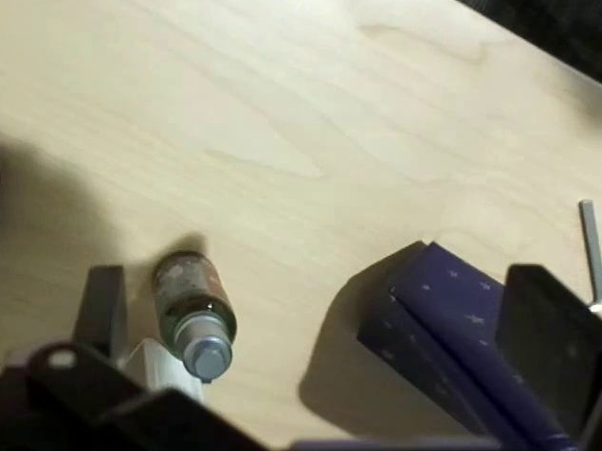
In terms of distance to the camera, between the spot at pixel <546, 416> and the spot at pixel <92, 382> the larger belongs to the spot at pixel <546, 416>.
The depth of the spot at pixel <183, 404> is 0.094 m.
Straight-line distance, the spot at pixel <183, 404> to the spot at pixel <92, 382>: 0.020 m.
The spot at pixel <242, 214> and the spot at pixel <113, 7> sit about 0.103 m from each other.
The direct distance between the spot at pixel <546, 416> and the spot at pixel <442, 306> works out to 0.067 m.
